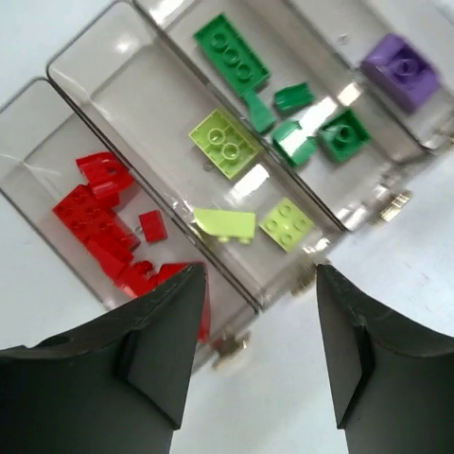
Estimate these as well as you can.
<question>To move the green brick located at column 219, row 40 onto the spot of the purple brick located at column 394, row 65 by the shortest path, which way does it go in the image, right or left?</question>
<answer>right</answer>
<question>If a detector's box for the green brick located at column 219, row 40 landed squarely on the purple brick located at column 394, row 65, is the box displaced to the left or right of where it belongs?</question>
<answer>right</answer>
